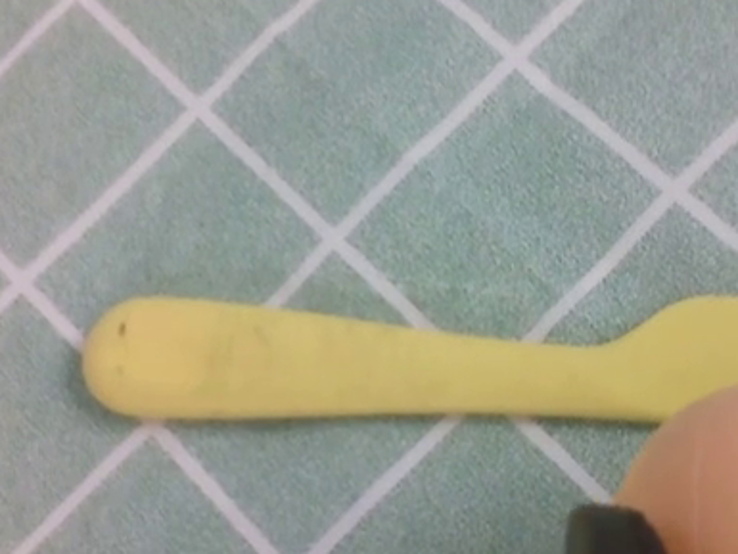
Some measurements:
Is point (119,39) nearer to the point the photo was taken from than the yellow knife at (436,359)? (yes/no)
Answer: no
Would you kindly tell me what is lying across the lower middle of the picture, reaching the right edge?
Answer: A yellow utensil-like object
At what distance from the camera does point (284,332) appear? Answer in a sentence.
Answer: The distance from the camera to point (284,332) is 218mm.
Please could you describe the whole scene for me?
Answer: A smooth yellow object with a rounded handle and a wider end lies on a green surface marked with pale diagonal lines. Its wider end runs out of view on the right. A rounded peach-coloured shape and a small dark piece show in the lower right corner.
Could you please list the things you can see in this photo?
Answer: A yellow utensil-like object, a green surface with pale crossing lines, a rounded peach-coloured shape and a small dark piece are in view.
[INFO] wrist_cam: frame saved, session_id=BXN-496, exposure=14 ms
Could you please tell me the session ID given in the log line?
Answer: The session ID is BXN-496.
